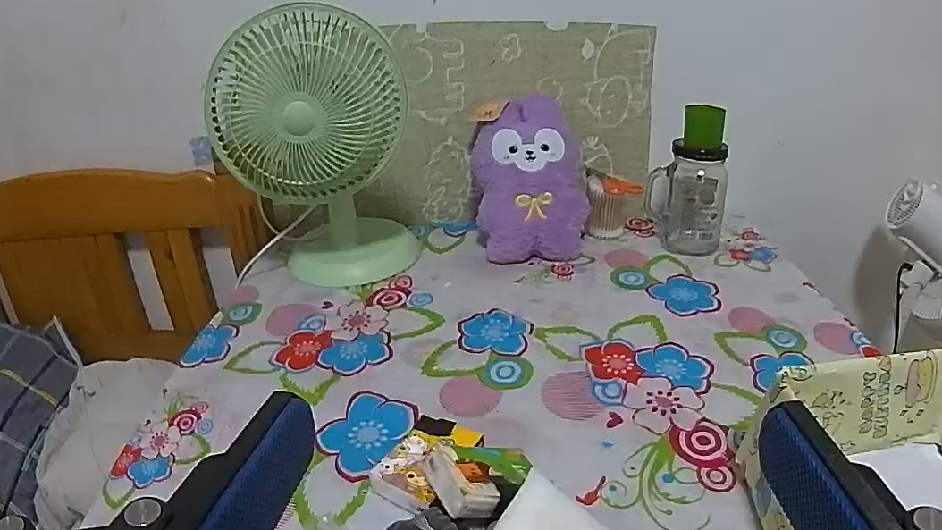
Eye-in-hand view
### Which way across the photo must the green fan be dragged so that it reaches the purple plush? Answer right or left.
Right

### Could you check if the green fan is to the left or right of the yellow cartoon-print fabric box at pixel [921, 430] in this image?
Left

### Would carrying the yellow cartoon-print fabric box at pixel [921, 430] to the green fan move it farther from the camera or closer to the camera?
Farther

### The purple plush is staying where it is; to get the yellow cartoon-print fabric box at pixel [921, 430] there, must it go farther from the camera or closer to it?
Farther

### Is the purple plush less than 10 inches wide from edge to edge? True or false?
True

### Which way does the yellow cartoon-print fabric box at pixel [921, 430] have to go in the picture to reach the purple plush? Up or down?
Up

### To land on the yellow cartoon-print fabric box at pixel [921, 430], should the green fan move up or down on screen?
Down

